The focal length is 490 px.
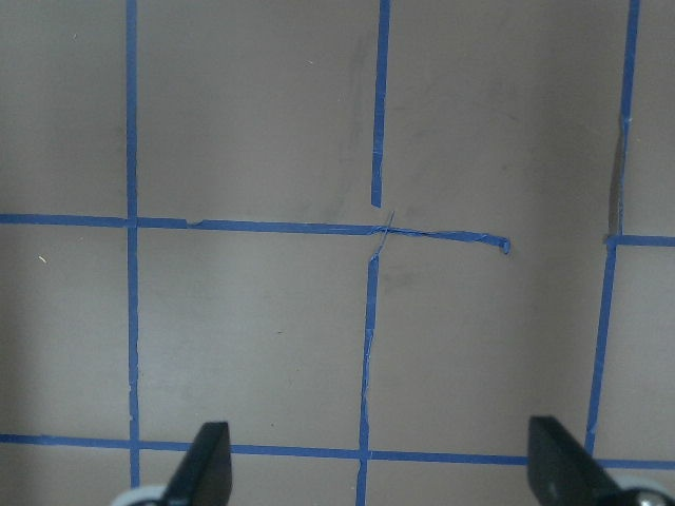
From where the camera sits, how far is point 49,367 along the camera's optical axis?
512mm

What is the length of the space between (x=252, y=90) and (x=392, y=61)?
13.9 cm

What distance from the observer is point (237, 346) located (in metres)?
0.507

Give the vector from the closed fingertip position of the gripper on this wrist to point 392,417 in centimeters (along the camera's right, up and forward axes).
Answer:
(4.4, -11.3, 35.3)

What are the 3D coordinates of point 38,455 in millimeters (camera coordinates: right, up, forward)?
(-323, -216, 523)

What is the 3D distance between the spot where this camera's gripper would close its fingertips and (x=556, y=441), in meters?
0.056

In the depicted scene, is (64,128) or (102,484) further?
(102,484)

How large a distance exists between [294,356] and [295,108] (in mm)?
251

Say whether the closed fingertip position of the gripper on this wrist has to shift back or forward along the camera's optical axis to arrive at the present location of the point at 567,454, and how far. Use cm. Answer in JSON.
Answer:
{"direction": "back", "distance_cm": 3.9}

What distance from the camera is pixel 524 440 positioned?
51.4 centimetres

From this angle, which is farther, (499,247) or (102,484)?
(102,484)

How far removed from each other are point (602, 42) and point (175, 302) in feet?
1.617

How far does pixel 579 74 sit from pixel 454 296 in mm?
248

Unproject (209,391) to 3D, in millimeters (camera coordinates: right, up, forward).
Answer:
(-136, -143, 513)

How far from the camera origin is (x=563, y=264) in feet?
1.619

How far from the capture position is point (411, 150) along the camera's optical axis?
1.584ft

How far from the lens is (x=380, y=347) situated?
0.506m

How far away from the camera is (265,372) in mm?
510

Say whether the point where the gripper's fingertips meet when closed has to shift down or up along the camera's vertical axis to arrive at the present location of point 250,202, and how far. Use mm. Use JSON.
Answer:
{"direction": "up", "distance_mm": 110}

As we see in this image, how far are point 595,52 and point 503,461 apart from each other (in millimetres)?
423

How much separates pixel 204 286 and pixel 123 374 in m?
0.128

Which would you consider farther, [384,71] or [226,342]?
[226,342]

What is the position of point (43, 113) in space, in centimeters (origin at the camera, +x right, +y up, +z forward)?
(-29.3, 14.1, 48.3)

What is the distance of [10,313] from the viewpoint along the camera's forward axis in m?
0.506

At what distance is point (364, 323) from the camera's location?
50.3cm
